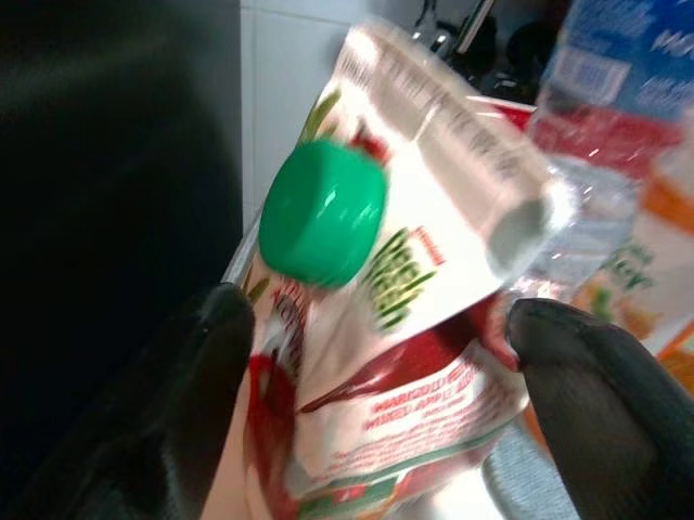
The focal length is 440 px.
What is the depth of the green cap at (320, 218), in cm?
9.2
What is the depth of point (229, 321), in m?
0.084
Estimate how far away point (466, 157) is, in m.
0.086
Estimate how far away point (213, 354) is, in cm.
7.5
